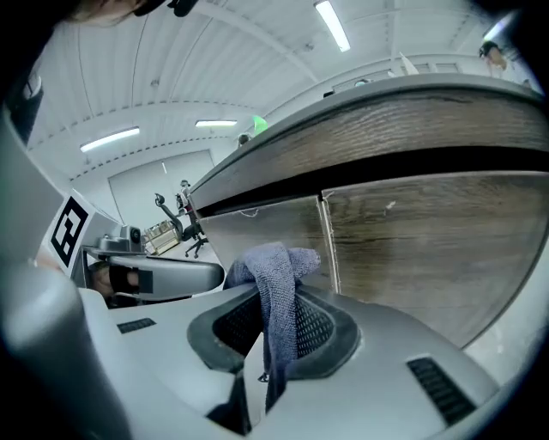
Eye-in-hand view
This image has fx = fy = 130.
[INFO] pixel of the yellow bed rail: Can't see any yellow bed rail.
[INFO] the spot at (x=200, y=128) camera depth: 3067 mm.
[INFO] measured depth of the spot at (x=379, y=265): 136 mm.
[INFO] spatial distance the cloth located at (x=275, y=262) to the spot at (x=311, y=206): 91 mm.
